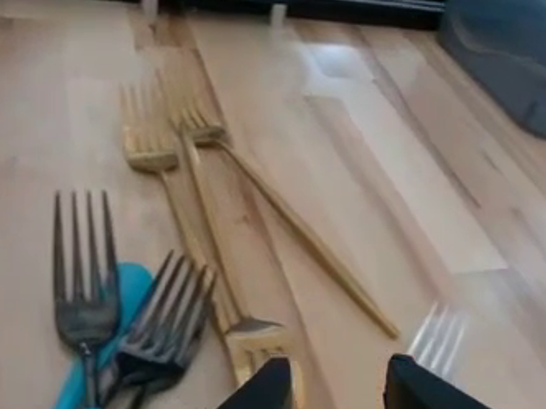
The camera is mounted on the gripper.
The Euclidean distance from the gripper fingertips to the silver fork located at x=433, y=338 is 15.6 centimeters.
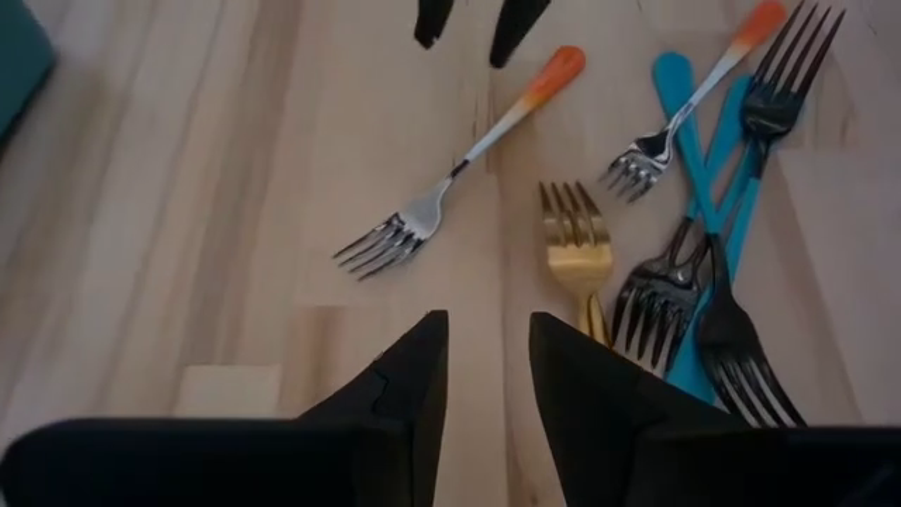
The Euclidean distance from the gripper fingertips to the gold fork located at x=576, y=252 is 9.0 centimeters.
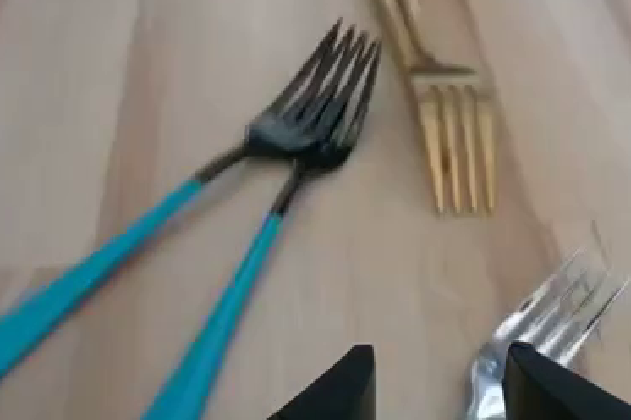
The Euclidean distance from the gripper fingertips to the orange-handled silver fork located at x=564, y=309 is 7.2 centimeters.
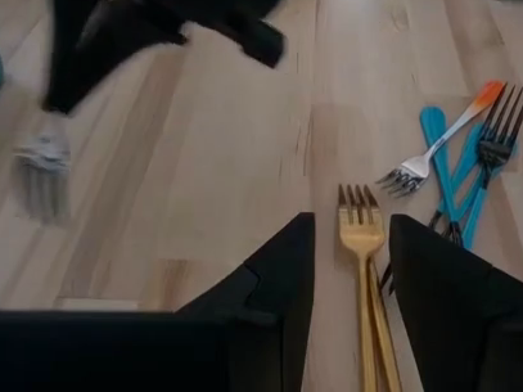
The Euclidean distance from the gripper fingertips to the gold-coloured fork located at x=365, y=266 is 14.4 centimeters.
